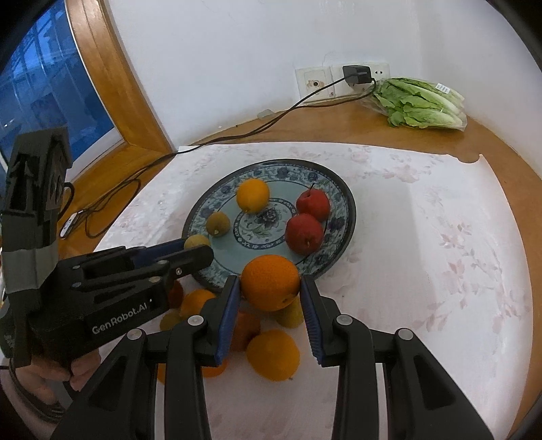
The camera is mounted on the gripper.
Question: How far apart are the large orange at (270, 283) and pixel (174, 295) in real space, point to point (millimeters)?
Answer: 108 millimeters

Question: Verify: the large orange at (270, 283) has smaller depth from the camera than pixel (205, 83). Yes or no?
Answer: Yes

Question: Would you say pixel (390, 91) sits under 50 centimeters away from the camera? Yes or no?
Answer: Yes

